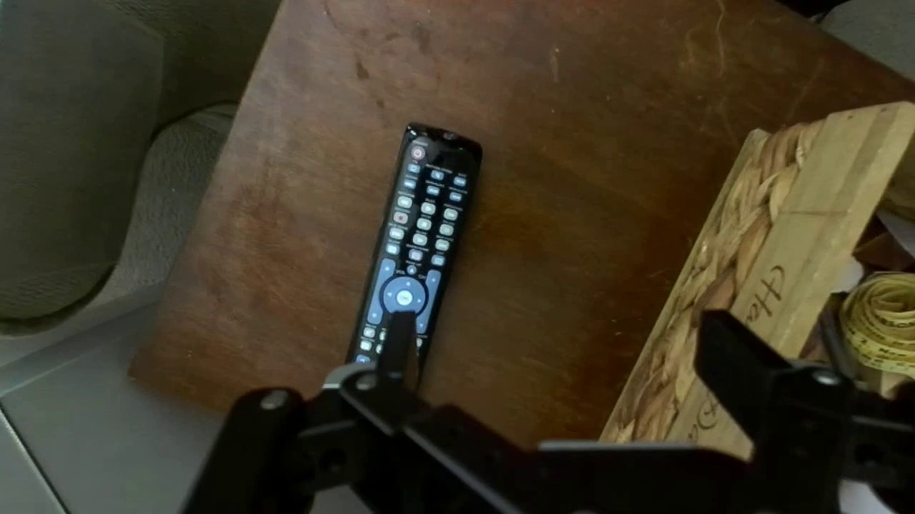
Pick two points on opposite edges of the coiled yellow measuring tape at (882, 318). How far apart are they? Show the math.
Actual span ≈ 6.3 cm
Edge pixels: (876, 272), (876, 370)
Span in the image = 370 - 272 = 98 px
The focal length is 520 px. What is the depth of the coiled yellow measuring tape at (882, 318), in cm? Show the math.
Depth = focal length × actual span / span in the image = 520 × 6.3 / 98 = 33.4 cm
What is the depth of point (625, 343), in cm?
36.2
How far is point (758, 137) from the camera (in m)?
0.34
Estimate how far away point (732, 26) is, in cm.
33.2
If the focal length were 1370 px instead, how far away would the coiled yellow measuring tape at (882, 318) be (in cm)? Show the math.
Depth = focal length × actual span / span in the image = 1370 × 6.3 / 98 = 88.1 cm
